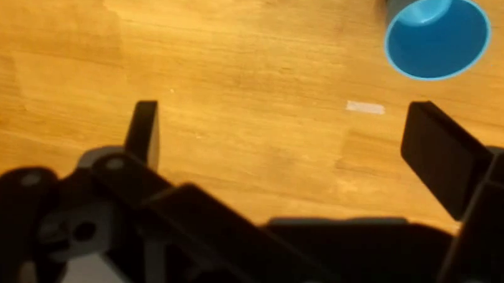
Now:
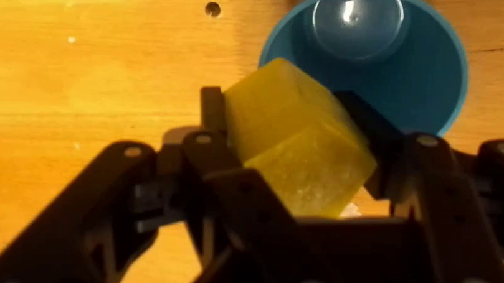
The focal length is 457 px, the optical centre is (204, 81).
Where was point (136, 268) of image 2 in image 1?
[219, 139]
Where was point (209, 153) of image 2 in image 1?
on the gripper
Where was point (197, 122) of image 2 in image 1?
[300, 46]
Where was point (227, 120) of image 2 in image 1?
moved
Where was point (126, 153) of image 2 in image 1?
on the gripper
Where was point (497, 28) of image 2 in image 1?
[492, 16]
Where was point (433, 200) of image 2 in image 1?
on the gripper
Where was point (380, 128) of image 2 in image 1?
on the gripper
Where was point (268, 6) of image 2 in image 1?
out of view
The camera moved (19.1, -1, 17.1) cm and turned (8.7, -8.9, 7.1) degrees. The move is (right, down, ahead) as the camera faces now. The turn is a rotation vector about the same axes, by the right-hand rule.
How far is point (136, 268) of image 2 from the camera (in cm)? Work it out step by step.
In image 1: (219, 139)
Lens distortion: small
Without the rotation = (219, 139) rotated by (-8.7, 8.9, -7.1) degrees = (305, 206)
Disparity in x = 305 − 136 = 169 px
Pixels from centre = 305 − 204 = 101 px
Depth = (focal length × move right − pixels from centre × move ahead) ÷ disparity = (457 × 19.1 − 101 × 17.1) ÷ 169 = (8728.7 − 1727.1) ÷ 169 = 7001.6 ÷ 169 = 41.4 cm
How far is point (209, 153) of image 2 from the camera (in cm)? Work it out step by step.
In image 1: it moves with the camera, so can't triangulate
Depth ≈ 11.8 cm
